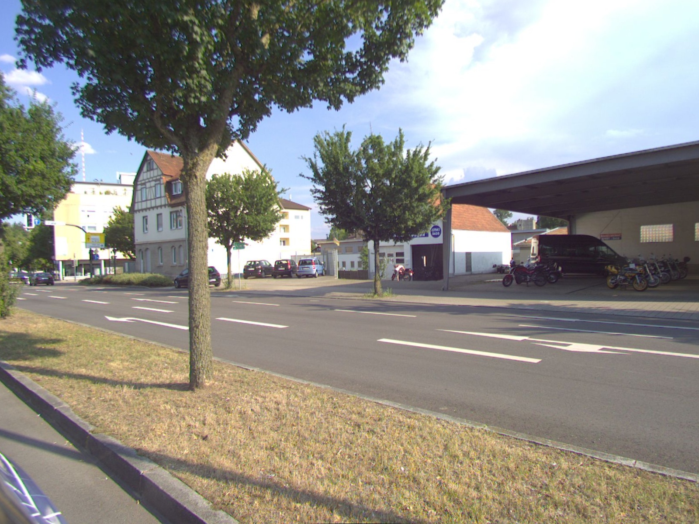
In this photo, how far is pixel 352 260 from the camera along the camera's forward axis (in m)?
65.4

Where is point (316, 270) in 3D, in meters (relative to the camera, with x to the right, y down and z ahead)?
(-2.60, 0.63, 34.74)

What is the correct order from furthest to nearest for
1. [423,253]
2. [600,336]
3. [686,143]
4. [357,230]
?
1. [423,253]
2. [357,230]
3. [686,143]
4. [600,336]

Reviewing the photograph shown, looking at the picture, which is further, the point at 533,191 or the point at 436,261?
the point at 436,261

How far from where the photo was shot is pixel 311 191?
20.7 m

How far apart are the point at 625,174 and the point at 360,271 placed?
46899mm

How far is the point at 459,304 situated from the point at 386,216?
4.90m

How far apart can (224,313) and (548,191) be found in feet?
53.3

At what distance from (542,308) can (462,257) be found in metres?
19.3

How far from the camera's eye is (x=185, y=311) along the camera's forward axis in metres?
4.36

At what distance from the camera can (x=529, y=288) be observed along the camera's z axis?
20.5 meters

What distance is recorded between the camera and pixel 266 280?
1433 inches

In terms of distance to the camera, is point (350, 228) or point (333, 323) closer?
point (333, 323)

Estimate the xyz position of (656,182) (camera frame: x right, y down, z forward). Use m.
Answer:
(15.67, -3.96, 21.83)

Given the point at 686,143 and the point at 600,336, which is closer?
the point at 600,336

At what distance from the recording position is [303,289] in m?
26.0

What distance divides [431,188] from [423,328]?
31.7ft

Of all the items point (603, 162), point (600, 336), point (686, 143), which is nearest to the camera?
point (600, 336)

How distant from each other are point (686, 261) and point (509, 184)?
20.4 meters

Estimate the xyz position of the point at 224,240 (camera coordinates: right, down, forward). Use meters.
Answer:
(-7.55, -1.27, 26.46)

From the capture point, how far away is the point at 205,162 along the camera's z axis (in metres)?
4.34

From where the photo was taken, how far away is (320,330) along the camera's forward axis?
1005cm

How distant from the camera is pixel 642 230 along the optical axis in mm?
31770
